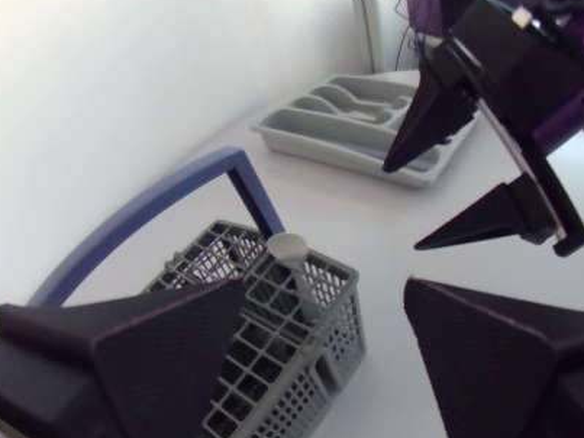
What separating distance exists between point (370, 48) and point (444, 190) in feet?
2.017

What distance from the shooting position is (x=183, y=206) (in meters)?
0.560

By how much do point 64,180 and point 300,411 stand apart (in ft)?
1.870

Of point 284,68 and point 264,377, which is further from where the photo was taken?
point 284,68

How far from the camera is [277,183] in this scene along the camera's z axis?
53.9 centimetres

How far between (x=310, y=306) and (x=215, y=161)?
11.0 cm

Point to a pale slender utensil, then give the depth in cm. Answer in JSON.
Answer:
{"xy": [287, 250], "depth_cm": 22.6}

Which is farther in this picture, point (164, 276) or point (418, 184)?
point (418, 184)

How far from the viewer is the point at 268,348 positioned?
0.629ft

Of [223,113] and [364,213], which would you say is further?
[223,113]

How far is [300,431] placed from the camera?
0.713 ft

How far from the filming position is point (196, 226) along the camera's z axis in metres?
0.506

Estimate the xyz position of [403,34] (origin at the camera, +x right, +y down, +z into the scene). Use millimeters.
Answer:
(494, -843, 1264)

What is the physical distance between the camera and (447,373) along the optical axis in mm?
72

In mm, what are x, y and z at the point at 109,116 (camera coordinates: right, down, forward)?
(-365, -194, 555)

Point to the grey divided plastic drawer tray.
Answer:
(352, 118)

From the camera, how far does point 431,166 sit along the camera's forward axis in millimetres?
464

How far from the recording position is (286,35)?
874 millimetres
